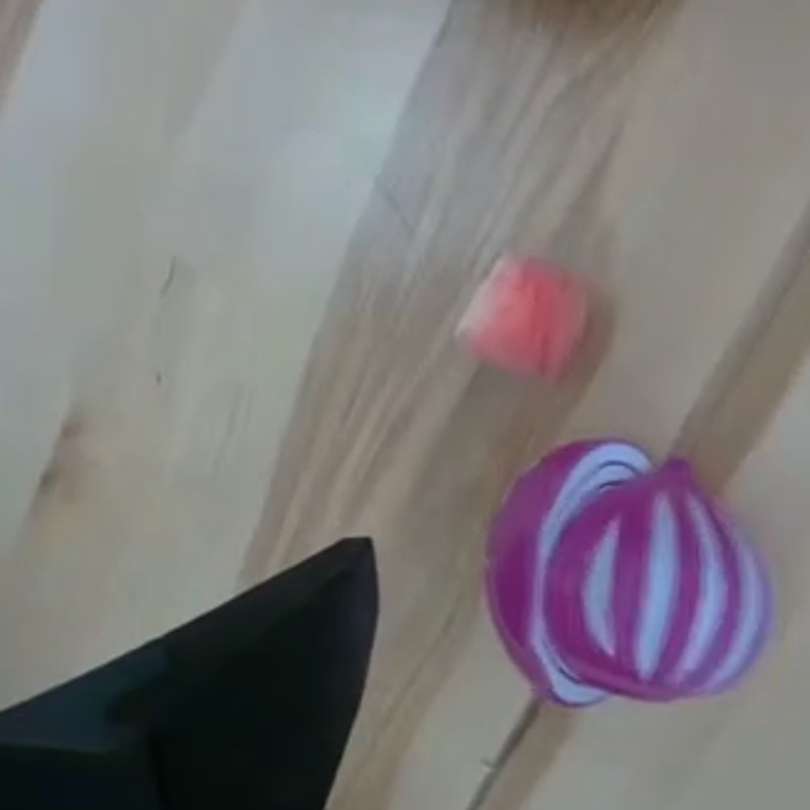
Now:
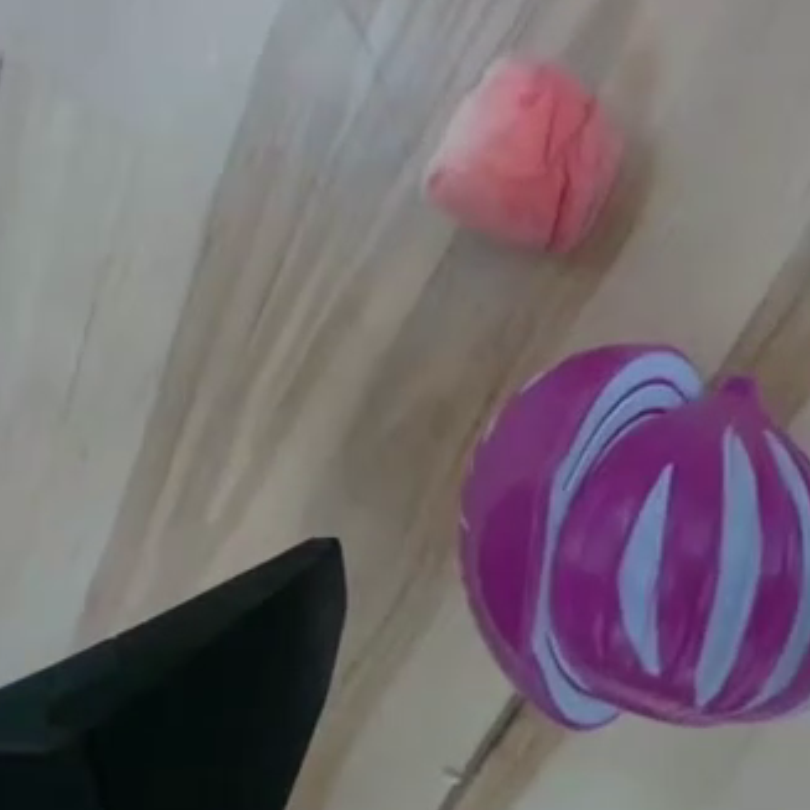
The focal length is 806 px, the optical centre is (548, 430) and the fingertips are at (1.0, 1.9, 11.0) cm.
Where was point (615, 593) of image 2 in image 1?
[583, 605]
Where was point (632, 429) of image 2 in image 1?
[598, 496]
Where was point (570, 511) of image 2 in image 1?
[554, 552]
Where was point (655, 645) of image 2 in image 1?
[609, 637]
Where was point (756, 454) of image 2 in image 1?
[678, 509]
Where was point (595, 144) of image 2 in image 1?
[569, 306]
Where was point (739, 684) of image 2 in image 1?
[669, 665]
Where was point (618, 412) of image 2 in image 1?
[587, 484]
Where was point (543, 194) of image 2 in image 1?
[532, 344]
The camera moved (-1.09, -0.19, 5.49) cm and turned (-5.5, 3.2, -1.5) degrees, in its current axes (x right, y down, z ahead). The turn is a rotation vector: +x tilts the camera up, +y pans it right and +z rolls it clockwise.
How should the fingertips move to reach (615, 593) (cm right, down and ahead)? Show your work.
Same point in image 1: (583, 605)
Lens distortion: small
Corrected for the turn = (583, 605) rotated by (5.5, -3.2, 1.5) degrees = (534, 526)
Parallax in x = 534 - 615 = -81 px
Pixels from centre = 534 - 548 = -14 px
Depth = (focal length × move right - pixels from centre × move ahead) / parallax = (806 × (-1.09) - (-14) × 5.49) / (-81) = (-878.54 - (-76.86)) / (-81) = -801.68 / (-81) = 9.9 cm
Right of the camera = (x - centre x) × depth / focal length = (615 - 548) × 9.9 / 806 = 0.8 cm
Down from the camera = (y - centre y) × depth / focal length = (593 - 430) × 9.9 / 806 = 2.0 cm
From the fingertips = (right, down, depth) - fingertips = (0.8, 2.0, 9.9) - (1.0, 1.9, 11.0) = (-0.2, 0.1, -1.1) cm
Between the fingers? yes
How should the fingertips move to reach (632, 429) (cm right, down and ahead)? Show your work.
Same point in image 1: (598, 496)
Lens distortion: small
Corrected for the turn = (598, 496) rotated by (5.5, -3.2, 1.5) degrees = (552, 419)
Parallax in x = 552 - 632 = -80 px
Pixels from centre = 552 - 548 = 4 px
Depth = (focal length × move right - pixels from centre × move ahead) / parallax = (806 × (-1.09) - 4 × 5.49) / (-80) = (-878.54 - 21.96) / (-80) = -900.5 / (-80) = 11.3 cm
Right of the camera = (x - centre x) × depth / focal length = (632 - 548) × 11.3 / 806 = 1.2 cm
Down from the camera = (y - centre y) × depth / focal length = (429 - 430) × 11.3 / 806 = 0.0 cm
From the fingertips = (right, down, depth) - fingertips = (1.2, 0.0, 11.3) - (1.0, 1.9, 11.0) = (0.2, -1.9, 0.3) cm
Between the fingers? maybe
